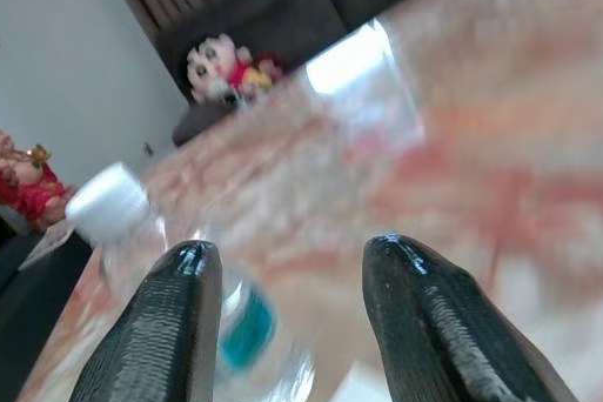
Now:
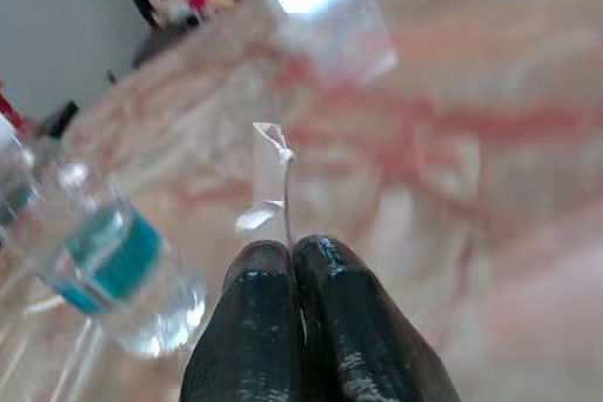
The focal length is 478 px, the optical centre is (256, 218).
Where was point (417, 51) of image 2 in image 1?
[501, 122]
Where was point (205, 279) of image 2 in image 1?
[310, 349]
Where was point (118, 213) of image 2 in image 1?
[241, 280]
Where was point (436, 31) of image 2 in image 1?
[518, 103]
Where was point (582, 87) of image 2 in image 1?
out of view
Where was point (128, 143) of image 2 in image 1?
[192, 212]
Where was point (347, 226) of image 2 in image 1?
hidden
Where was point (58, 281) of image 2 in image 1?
hidden
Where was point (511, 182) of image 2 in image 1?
out of view
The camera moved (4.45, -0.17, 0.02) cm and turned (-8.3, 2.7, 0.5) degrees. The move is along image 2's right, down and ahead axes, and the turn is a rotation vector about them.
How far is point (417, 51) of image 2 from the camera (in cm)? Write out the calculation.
Same point in image 1: (501, 122)
Lens distortion: small
Without the rotation = (501, 122) rotated by (8.3, -2.7, -0.5) degrees = (481, 48)
Disparity in x = 481 - 417 = 64 px
Pixels from centre = 481 - 256 = 225 px
Depth = (focal length * move right - pixels from centre * move ahead) / disparity = (478 * 4.45 - 225 * 0.02) / 64 = (2127.1 - 4.5) / 64 = 2122.6 / 64 = 33.2 cm
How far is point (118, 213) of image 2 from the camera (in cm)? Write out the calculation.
Same point in image 1: (241, 280)
Lens distortion: small
Without the rotation = (241, 280) rotated by (8.3, -2.7, -0.5) degrees = (219, 211)
Disparity in x = 219 - 118 = 101 px
Pixels from centre = 219 - 256 = -37 px
Depth = (focal length * move right - pixels from centre * move ahead) / disparity = (478 * 4.45 - (-37) * 0.02) / 101 = (2127.1 - (-0.74)) / 101 = 2127.84 / 101 = 21.1 cm
